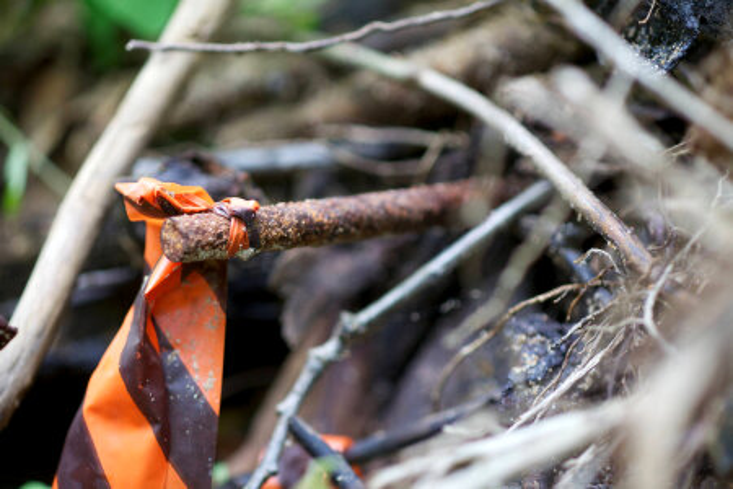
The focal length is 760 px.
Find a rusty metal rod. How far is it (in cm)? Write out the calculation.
Pixel: (328, 219)
Edge pixels: (162, 245), (494, 196)
Span in pixels = √((494 − 162)² + (245 − 196)²) = 336 px
True span ≈ 12.2 cm
Depth = focal length × true span / span in pixels = 760 × 12.2 / 336 = 27.6 cm
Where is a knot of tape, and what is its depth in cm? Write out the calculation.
Pixel: (237, 220)
Edge pixels: (237, 198), (237, 251)
Span in pixels = 251 − 198 = 53 px
True span ≈ 1.7 cm
Depth = focal length × true span / span in pixels = 760 × 1.7 / 53 = 24.4 cm
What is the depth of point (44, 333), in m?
0.285
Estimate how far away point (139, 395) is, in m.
0.245
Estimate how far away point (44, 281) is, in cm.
29.1
